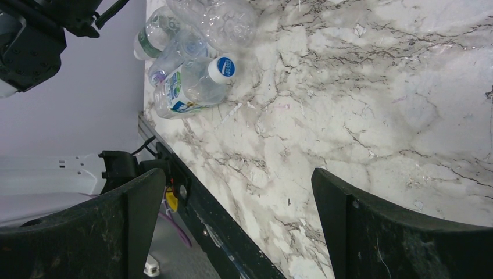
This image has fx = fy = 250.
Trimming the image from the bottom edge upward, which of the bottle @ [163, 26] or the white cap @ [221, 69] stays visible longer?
the bottle
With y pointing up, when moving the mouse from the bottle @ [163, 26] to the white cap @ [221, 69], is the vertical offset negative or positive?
negative
